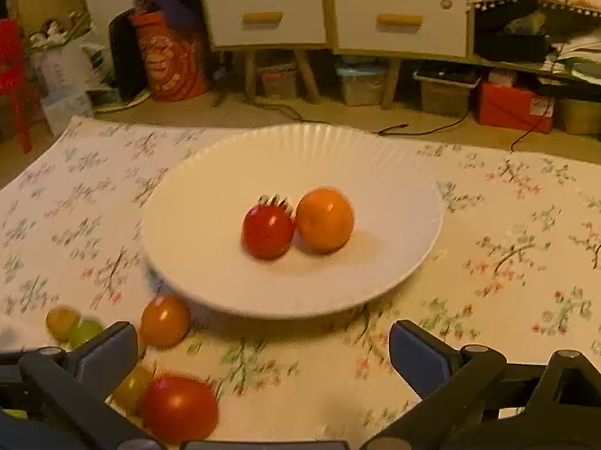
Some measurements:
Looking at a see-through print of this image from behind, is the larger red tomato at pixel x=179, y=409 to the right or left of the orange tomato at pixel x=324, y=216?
Right.
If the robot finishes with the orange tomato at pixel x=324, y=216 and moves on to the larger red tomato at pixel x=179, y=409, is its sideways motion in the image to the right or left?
Left.
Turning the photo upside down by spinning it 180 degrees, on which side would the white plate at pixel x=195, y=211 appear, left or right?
Right.
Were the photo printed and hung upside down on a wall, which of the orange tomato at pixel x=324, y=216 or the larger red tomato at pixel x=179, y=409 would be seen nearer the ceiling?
The larger red tomato.
